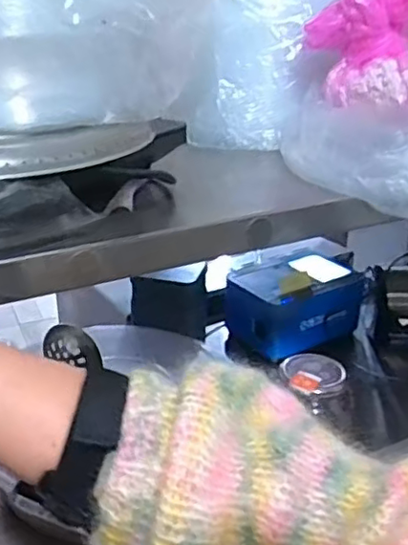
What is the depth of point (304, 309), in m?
0.84
